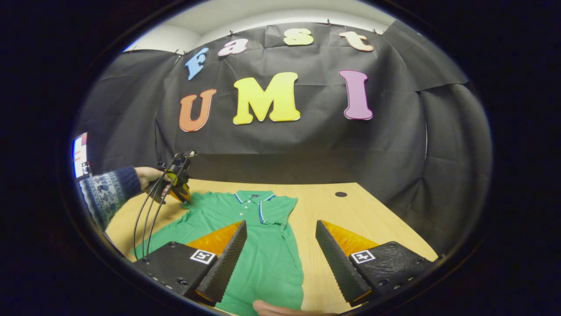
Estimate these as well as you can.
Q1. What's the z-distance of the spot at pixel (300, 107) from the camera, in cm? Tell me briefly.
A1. The range from the camera to the spot at pixel (300, 107) is 63.6 centimeters.

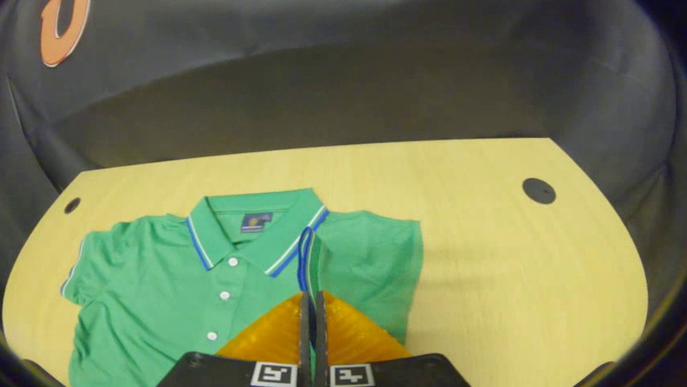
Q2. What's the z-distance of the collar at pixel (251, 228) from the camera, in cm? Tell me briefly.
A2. The range from the camera to the collar at pixel (251, 228) is 28.1 centimeters.

